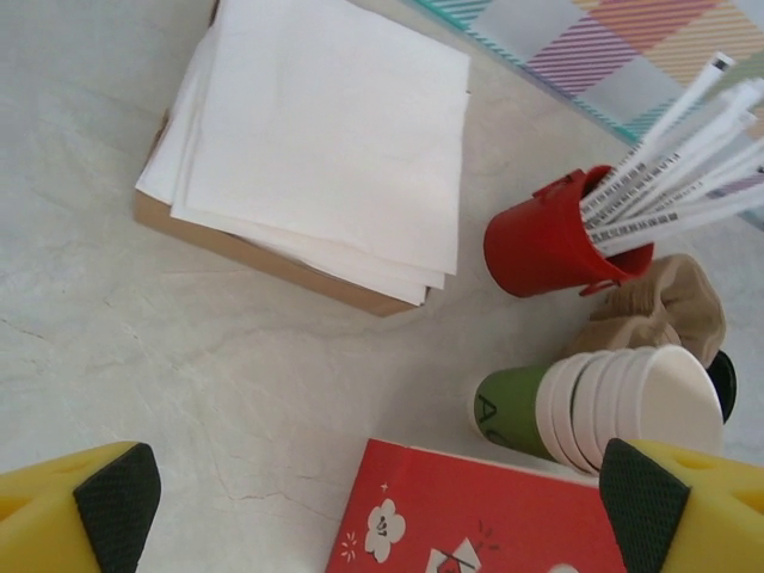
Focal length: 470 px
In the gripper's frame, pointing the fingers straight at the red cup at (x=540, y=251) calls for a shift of 0.14 meters right and 0.08 meters down.
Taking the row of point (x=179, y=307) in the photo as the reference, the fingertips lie below it.
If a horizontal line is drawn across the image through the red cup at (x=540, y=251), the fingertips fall below it.
